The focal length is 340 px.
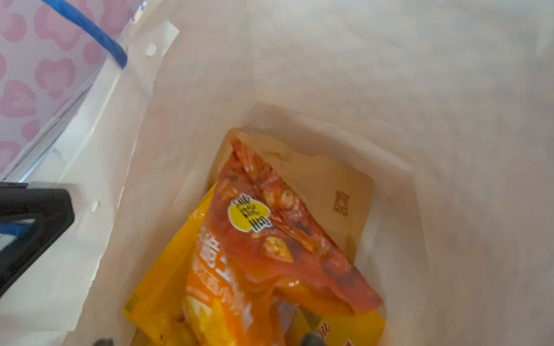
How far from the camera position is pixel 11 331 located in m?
0.120

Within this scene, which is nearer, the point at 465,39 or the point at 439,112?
the point at 465,39

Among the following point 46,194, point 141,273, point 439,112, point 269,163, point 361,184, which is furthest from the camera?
point 361,184

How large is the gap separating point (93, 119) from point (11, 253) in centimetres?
5.7

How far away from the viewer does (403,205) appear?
13.40 inches

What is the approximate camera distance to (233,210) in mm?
244

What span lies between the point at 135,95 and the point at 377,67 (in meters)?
0.146

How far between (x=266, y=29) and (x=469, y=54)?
11.2 cm

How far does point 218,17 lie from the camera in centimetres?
19.2

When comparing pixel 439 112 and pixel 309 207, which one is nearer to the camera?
pixel 439 112

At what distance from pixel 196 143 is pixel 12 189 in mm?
169

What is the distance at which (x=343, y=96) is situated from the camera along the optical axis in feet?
0.859

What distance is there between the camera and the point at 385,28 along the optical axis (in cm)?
19.4

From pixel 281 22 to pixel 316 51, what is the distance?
29 mm

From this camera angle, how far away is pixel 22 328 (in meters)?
0.123

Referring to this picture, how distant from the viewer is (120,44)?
129 mm

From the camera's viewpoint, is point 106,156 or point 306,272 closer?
point 106,156

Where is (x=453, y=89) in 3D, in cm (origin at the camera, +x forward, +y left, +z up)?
(21.2, -9.4, 4.3)

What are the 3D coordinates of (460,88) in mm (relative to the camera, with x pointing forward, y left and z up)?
(208, -95, 43)

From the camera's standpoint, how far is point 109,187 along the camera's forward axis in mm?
149

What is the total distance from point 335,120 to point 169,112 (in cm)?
14.5

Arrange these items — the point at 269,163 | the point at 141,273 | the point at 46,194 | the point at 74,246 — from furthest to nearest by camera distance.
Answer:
the point at 269,163 > the point at 141,273 > the point at 74,246 > the point at 46,194

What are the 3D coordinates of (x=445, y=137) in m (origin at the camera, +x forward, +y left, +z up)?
(0.247, -0.105, 0.022)
